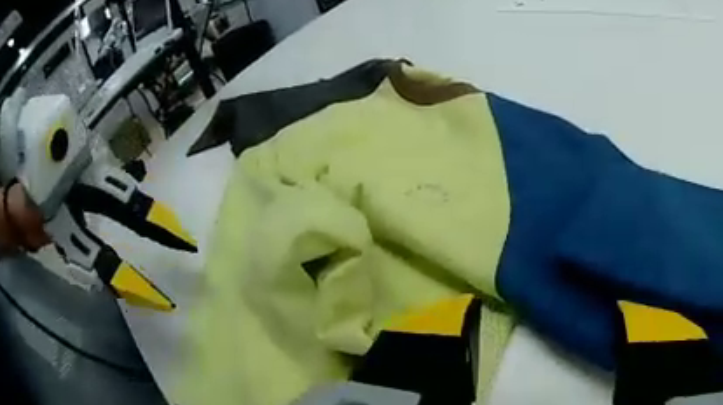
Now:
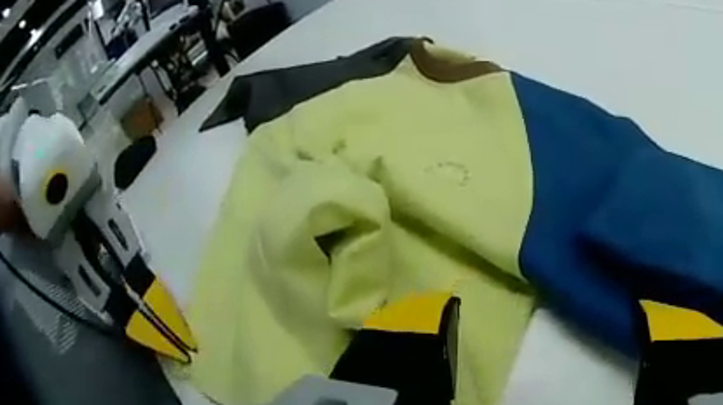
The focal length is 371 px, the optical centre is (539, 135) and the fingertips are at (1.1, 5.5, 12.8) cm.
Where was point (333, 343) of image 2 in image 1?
[326, 363]
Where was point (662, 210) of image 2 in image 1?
[635, 225]
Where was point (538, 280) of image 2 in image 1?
[516, 298]
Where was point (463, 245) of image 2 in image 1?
[443, 267]
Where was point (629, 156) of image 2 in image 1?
[603, 173]
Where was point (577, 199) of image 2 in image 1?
[551, 218]
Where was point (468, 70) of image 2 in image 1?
[445, 92]
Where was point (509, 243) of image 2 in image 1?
[486, 264]
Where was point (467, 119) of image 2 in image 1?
[444, 141]
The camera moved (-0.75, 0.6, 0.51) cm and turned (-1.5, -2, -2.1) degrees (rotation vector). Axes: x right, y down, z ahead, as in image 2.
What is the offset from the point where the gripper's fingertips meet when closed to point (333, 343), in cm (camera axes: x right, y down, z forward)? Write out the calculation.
Match in image 1: (326, 363)
Lens distortion: too large to triangulate
Depth ≈ 13.2 cm
Right of the camera ≈ -9.5 cm
Down from the camera ≈ 9.6 cm
From the fingertips = (right, down, depth) − fingertips = (-9.5, 9.6, 13.2) − (1.1, 5.5, 12.8) = (-10.6, 4.1, 0.4) cm
Would closing now pinch that exact spot? no
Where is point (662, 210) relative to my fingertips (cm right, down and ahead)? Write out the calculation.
Match in image 1: (635, 225)
Lens distortion: too large to triangulate
Depth ≈ 17.2 cm
Right of the camera ≈ 6.0 cm
Down from the camera ≈ 3.7 cm
From the fingertips = (right, down, depth) − fingertips = (6.0, 3.7, 17.2) − (1.1, 5.5, 12.8) = (4.9, -1.8, 4.4) cm
Would closing now pinch that exact spot? no
